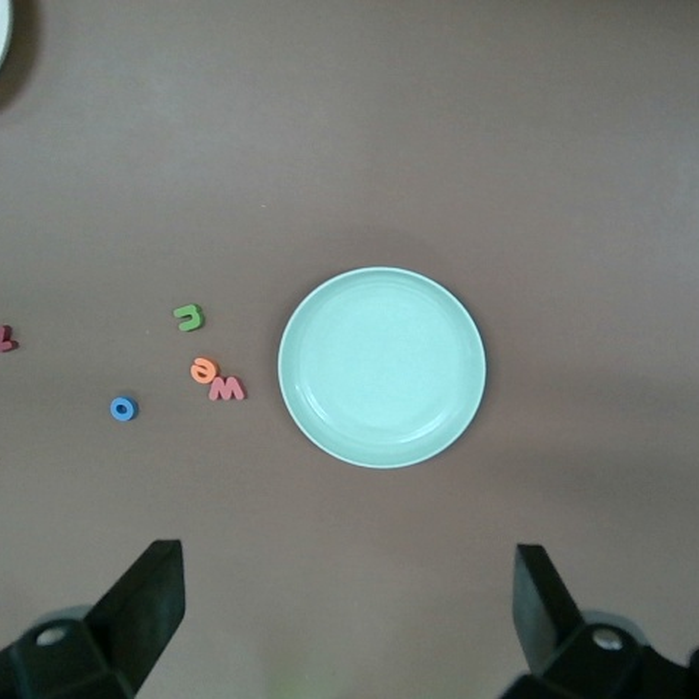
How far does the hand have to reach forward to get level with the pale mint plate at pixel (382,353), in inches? 15.7
